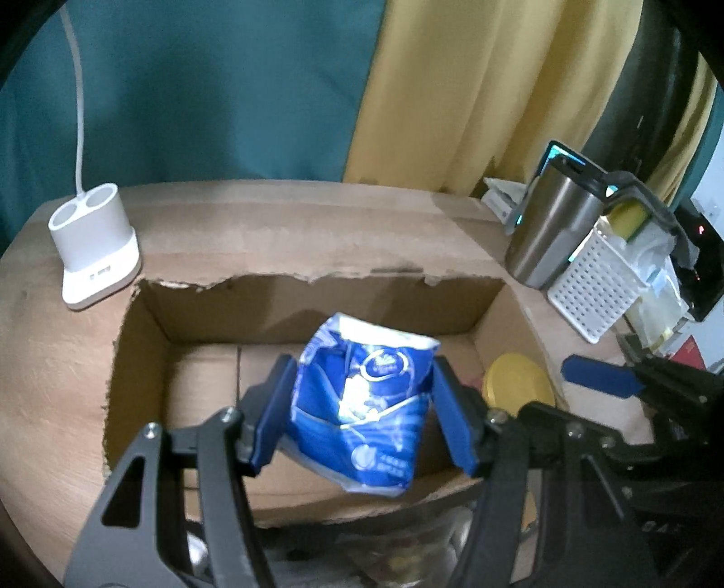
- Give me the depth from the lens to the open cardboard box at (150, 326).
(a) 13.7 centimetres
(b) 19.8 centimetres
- (a) 13.7 centimetres
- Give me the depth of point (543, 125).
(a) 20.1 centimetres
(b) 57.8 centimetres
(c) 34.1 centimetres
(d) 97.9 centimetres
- (c) 34.1 centimetres
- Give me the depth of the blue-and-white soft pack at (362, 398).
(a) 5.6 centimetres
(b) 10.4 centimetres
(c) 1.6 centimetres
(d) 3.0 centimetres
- (b) 10.4 centimetres
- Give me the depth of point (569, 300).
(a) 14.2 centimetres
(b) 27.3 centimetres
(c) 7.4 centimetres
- (b) 27.3 centimetres
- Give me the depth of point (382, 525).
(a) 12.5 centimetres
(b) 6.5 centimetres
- (a) 12.5 centimetres
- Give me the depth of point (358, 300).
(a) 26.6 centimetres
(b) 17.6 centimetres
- (b) 17.6 centimetres
